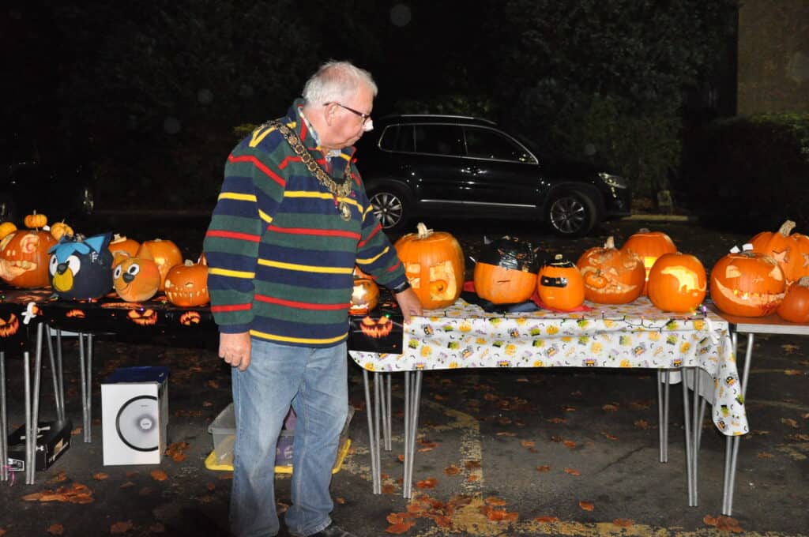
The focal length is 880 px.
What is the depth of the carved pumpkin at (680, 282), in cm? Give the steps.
Endpoints: (676, 252), (677, 313)
Actual span: about 28.6 cm
Apparent span = sqrt((677 - 676)^2 + (313 - 252)^2) = 61 px
Distance from the camera = focal length * actual span / apparent span = 880 * 28.6 / 61 = 412.6 cm
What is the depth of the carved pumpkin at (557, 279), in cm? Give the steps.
Endpoints: (560, 253), (560, 312)
Actual span: about 27.2 cm
Apparent span = 312 - 253 = 59 px
Distance from the camera = focal length * actual span / apparent span = 880 * 27.2 / 59 = 405.7 cm
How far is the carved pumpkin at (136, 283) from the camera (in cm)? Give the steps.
Endpoints: (113, 280), (161, 280)
Actual span: about 23.3 cm
Apparent span = 161 - 113 = 48 px
Distance from the camera = focal length * actual span / apparent span = 880 * 23.3 / 48 = 427.2 cm
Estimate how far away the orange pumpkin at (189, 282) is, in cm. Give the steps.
Endpoints: (203, 256), (203, 306)
Actual span: about 23.6 cm
Apparent span = 306 - 256 = 50 px
Distance from the camera = focal length * actual span / apparent span = 880 * 23.6 / 50 = 415.4 cm
